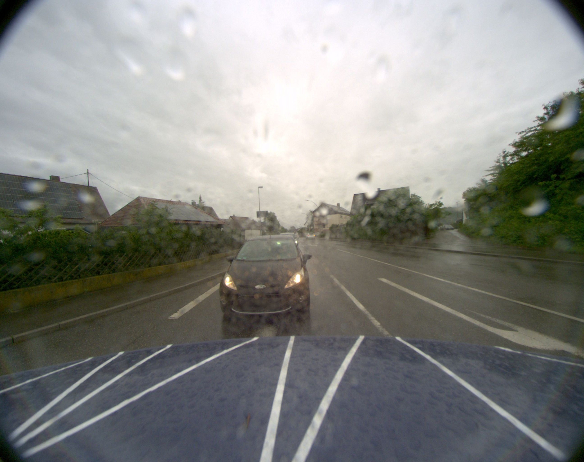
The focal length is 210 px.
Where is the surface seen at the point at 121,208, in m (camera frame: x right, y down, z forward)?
(-14.95, -2.13, 17.83)

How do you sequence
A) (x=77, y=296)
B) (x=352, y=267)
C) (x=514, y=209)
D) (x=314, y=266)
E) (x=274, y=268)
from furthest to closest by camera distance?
(x=514, y=209) → (x=314, y=266) → (x=352, y=267) → (x=77, y=296) → (x=274, y=268)

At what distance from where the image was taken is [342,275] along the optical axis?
7.49m

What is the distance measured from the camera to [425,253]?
1288cm

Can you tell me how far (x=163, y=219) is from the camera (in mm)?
11765

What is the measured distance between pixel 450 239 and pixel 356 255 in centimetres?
1127

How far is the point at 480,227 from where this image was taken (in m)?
17.1

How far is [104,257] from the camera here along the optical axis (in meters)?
6.09

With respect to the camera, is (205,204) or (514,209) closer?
(514,209)

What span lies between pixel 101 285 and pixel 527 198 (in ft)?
82.9

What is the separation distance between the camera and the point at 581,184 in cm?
1155

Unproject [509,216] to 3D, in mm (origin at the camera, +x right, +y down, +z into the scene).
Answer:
(15382, -1187, 14613)

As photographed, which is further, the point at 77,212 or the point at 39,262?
the point at 77,212

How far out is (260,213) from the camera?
2832cm

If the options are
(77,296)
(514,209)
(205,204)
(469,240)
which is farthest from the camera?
(205,204)

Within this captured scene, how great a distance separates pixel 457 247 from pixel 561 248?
4.75 metres

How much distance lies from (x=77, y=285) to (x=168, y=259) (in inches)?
112

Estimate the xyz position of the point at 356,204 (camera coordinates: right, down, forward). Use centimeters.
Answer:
(1245, -567, 4049)

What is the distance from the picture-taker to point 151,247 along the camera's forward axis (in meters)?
7.48

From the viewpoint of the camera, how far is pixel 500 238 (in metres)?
13.2

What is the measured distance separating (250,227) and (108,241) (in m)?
34.8

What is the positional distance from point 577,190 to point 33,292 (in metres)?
23.5
